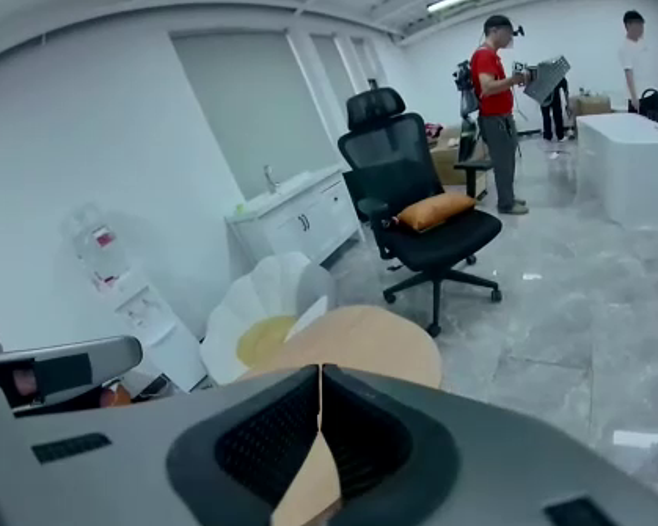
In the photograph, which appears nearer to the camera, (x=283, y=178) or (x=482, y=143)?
(x=482, y=143)

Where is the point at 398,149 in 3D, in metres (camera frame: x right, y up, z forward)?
(0.386, 0.625, 1.213)

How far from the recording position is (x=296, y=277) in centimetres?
133.6

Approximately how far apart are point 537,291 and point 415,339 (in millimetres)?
947

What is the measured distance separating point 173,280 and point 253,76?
2.078 meters

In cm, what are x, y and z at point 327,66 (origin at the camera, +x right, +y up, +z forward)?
(-1.1, 264.9, 264.0)

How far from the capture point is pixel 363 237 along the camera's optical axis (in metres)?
2.321

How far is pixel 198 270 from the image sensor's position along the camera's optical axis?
1.654 metres

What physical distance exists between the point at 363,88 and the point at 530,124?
3236 millimetres

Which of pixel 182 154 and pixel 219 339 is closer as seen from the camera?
pixel 219 339

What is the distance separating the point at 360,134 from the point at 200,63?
1704mm

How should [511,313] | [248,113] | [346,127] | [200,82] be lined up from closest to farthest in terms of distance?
[511,313] < [200,82] < [248,113] < [346,127]

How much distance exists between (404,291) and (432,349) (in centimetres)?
92.1

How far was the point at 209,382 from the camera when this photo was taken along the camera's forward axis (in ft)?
4.530

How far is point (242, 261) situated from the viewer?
1.910 metres

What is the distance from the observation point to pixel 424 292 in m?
1.375

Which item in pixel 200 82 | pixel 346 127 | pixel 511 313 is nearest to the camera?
pixel 511 313

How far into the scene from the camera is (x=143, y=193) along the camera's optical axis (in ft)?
4.354

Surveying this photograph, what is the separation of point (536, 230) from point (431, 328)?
116.5 cm

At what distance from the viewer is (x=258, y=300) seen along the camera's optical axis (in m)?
1.477

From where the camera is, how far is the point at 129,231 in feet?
4.222

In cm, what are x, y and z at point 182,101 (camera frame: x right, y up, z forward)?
(-111.7, 123.1, 141.9)

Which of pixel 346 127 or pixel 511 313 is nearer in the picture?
pixel 511 313
